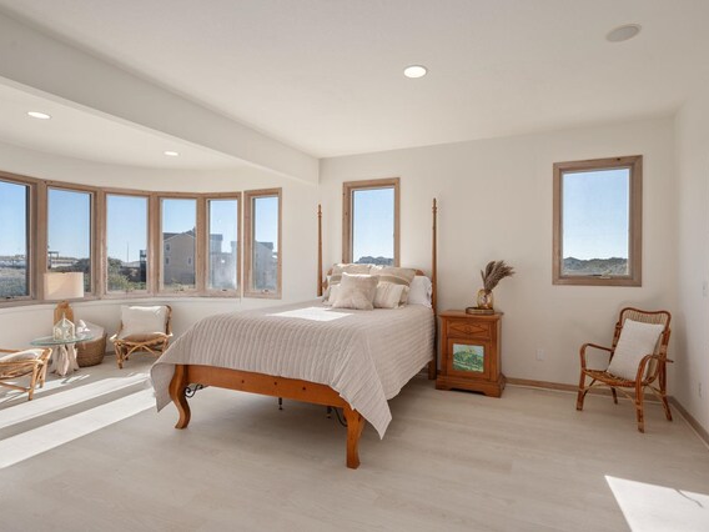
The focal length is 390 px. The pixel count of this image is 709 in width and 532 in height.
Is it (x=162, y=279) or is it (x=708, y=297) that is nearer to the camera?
(x=708, y=297)

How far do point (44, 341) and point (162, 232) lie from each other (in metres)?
2.31

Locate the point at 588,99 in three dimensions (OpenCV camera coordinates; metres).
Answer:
(2.00, -1.42, 3.28)

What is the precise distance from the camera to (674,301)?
359 centimetres

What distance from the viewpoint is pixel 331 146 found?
4818 millimetres

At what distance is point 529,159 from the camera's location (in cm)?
419

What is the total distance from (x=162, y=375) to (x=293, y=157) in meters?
2.89

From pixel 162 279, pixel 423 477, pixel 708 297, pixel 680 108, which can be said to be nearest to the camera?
pixel 423 477

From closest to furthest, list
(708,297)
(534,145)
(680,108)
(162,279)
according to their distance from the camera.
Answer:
(708,297) < (680,108) < (534,145) < (162,279)

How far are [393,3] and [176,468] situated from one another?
9.90 feet

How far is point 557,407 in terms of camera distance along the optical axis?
351 cm

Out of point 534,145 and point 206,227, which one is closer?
point 534,145

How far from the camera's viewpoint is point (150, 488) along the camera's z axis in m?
2.31

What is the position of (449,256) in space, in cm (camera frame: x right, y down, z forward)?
(112, -11, 457)

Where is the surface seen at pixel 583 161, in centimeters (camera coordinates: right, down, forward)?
(236, -107, 395)

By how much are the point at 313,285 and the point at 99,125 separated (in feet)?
9.52

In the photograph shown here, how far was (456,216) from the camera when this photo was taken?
14.9 feet

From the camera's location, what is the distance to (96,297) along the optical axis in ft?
18.2

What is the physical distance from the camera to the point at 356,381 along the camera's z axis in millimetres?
2498

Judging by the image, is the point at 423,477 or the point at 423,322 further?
the point at 423,322

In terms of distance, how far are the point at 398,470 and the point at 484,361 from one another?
1755mm

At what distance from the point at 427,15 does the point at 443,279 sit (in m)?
2.93

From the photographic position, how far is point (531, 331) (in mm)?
4163
